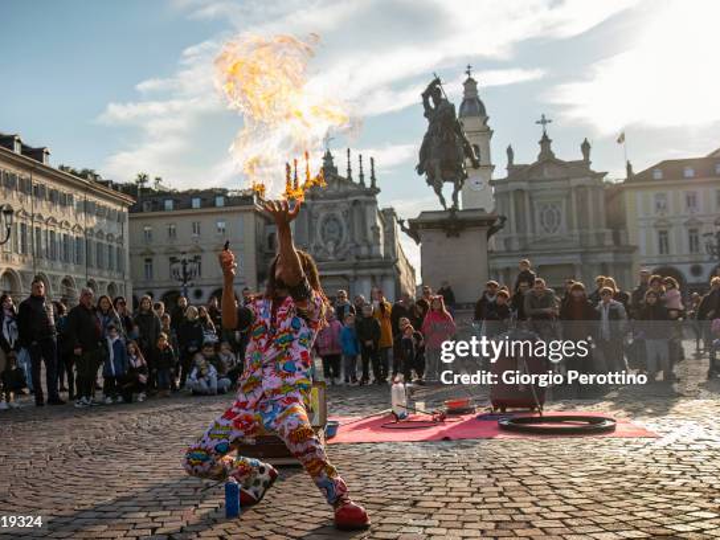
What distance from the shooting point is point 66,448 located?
867 centimetres

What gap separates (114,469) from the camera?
23.6 ft

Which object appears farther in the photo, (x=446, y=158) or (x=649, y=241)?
(x=649, y=241)

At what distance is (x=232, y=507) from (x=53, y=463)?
335cm

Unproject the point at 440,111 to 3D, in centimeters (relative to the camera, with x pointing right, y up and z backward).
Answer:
(223, 441, -2112)

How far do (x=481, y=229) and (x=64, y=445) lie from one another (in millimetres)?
13574

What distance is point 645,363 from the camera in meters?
14.7

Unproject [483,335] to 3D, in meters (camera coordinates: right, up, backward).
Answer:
(2.37, -1.25, -14.53)

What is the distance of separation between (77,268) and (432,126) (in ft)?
145

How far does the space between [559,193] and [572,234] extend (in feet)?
14.2

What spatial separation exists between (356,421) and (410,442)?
204cm

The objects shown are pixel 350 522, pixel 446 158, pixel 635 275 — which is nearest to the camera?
pixel 350 522

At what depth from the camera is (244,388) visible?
5.08 meters

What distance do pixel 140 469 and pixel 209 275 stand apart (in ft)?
227

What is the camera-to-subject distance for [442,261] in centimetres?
2042

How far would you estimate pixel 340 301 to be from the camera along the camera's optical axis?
713 inches

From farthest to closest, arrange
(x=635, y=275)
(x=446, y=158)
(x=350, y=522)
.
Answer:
(x=635, y=275), (x=446, y=158), (x=350, y=522)

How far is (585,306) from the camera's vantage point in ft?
43.7

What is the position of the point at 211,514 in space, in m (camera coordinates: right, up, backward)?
(-1.05, -1.72, -5.32)

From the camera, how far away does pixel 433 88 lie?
2094 cm

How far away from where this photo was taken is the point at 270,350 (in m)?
5.06

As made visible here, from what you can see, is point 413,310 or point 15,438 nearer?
point 15,438

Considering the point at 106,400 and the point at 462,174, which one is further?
the point at 462,174
